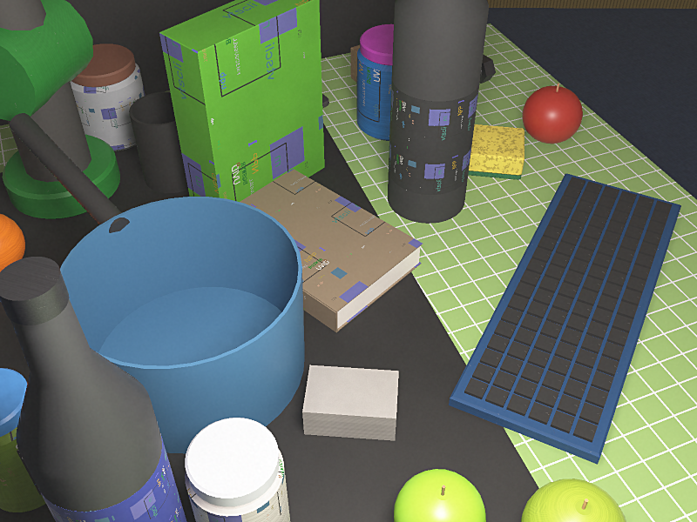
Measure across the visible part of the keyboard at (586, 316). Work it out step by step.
Physical size ≈ 12.8 cm
Edges: (506, 290), (639, 334)
Apparent size = √((639 − 506)² + (334 − 290)²) = 140 px
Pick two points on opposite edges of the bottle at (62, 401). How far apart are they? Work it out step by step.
Physical size ≈ 6.4 cm
Edges: (20, 414), (137, 380)
Apparent size = √((137 − 20)² + (414 − 380)²) = 122 px
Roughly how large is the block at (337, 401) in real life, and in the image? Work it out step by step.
Physical size ≈ 7.6 cm
Edges: (304, 399), (396, 405)
Apparent size = √((396 − 304)² + (405 − 399)²) = 92 px
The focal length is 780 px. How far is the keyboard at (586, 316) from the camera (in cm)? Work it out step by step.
Distance = focal length × physical size ÷ apparent size = 780 × 12.8 ÷ 140 = 71.3 cm
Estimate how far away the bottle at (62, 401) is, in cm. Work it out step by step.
Distance = focal length × physical size ÷ apparent size = 780 × 6.4 ÷ 122 = 40.9 cm
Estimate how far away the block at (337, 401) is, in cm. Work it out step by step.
Distance = focal length × physical size ÷ apparent size = 780 × 7.6 ÷ 92 = 64.4 cm
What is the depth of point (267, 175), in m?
0.864
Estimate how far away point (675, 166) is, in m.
2.468
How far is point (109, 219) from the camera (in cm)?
69.1
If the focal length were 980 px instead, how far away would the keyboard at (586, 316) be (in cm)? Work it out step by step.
Distance = focal length × physical size ÷ apparent size = 980 × 12.8 ÷ 140 = 89.6 cm
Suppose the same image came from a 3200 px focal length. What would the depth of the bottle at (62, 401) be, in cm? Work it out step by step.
Distance = focal length × physical size ÷ apparent size = 3200 × 6.4 ÷ 122 = 167.9 cm
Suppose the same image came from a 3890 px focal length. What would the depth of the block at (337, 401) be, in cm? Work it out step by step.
Distance = focal length × physical size ÷ apparent size = 3890 × 7.6 ÷ 92 = 321.3 cm
